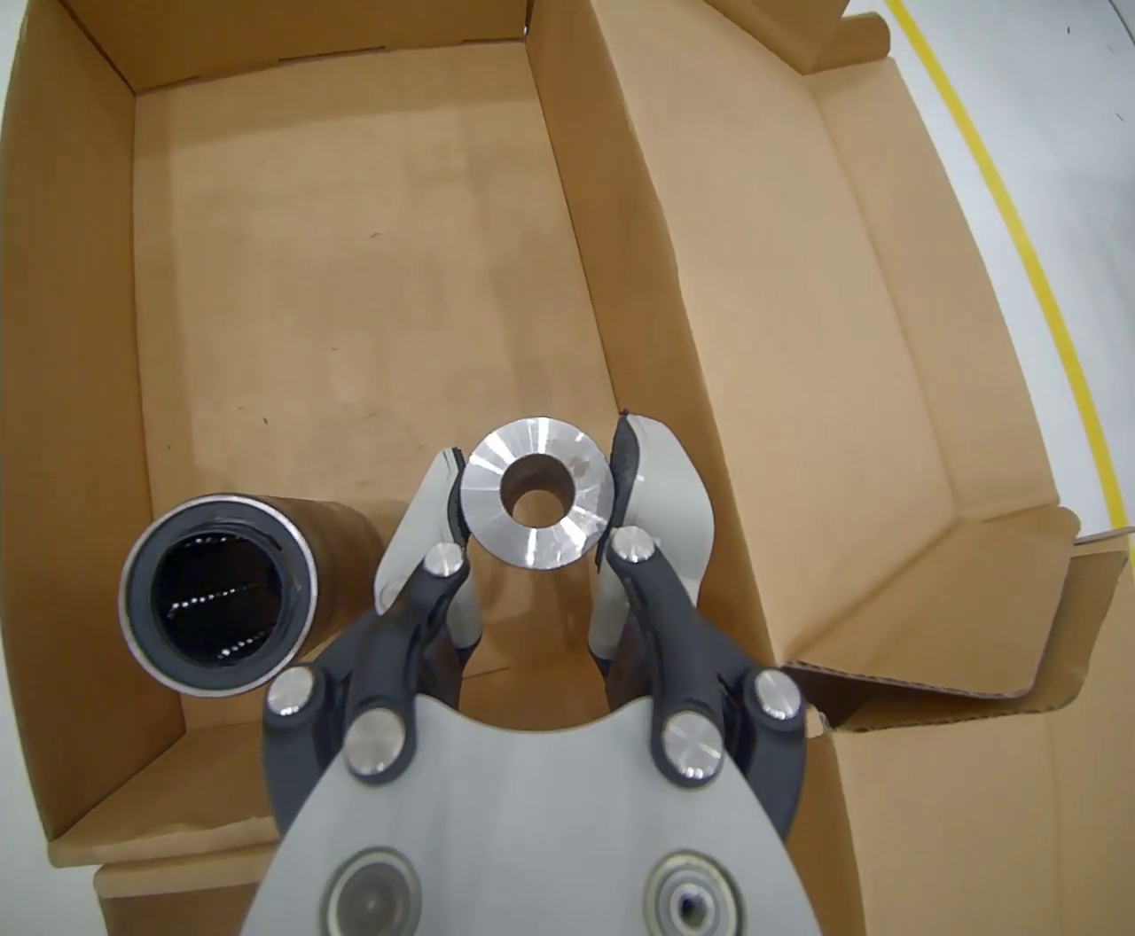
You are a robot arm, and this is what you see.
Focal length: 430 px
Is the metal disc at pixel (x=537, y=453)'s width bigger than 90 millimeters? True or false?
False
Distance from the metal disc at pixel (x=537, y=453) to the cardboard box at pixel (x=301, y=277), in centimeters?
15.4 centimeters
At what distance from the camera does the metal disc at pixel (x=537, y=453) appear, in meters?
0.113 meters
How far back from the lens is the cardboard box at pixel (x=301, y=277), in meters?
0.189 meters
